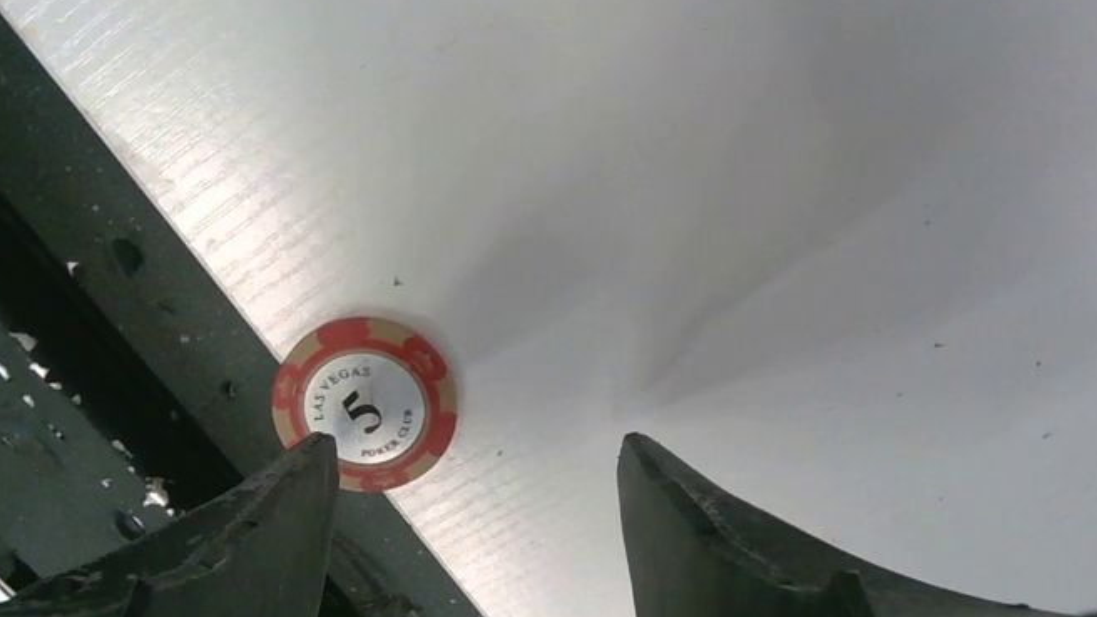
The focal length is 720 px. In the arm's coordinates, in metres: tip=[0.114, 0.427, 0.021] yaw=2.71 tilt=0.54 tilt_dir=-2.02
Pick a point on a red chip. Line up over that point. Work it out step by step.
Red chip: at (363, 385)
Where the gripper would land: (478, 422)
Offset right in the image ≈ -0.024 m
Offset up in the image ≈ 0.010 m
Image right, in the arm's axes = (cos(yaw), sin(yaw)) = (cos(2.71), sin(2.71)) = (-0.908, 0.418)
Image up, in the arm's axes = (-sin(yaw), cos(yaw)) = (-0.418, -0.908)
Move = offset right × image right + offset up × image up = -0.024 × (-0.908, 0.418) + 0.010 × (-0.418, -0.908) = (0.018, -0.019) m
New position = tip + move = (0.114, 0.427) + (0.018, -0.019) = (0.132, 0.408) m
Distance to move = √(0.018² + (-0.019)²) = 0.026 m
Lined up before the move (within 0.02 m)? 0.026 ≥ 0.02, so no
